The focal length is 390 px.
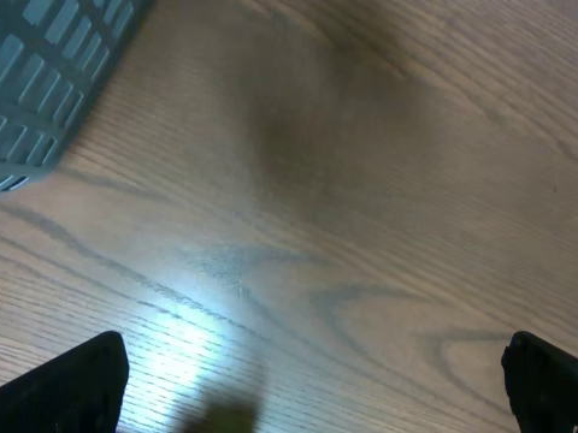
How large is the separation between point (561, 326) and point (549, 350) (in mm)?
370

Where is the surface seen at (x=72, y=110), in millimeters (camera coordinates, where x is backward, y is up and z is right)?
(-285, 75, -152)

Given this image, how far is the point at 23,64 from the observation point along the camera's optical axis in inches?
7.97

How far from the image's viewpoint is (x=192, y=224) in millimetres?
336

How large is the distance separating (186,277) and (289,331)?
100 mm

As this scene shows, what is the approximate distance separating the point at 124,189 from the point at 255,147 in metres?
0.114

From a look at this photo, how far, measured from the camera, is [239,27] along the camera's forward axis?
34.2 cm

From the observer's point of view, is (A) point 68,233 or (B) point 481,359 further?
(B) point 481,359

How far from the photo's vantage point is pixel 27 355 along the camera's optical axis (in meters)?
0.323

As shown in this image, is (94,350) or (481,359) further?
(481,359)

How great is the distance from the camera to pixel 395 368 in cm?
35.0

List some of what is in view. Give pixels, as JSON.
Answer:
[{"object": "grey mesh basket", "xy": [7, 83]}]

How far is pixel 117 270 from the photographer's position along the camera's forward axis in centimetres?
33.0

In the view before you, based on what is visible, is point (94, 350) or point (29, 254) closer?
point (94, 350)

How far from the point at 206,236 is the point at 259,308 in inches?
3.03

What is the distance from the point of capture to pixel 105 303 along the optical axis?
12.95 inches

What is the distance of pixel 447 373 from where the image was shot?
35.4cm

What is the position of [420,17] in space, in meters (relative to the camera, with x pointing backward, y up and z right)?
(-0.358, 0.187, 0.124)
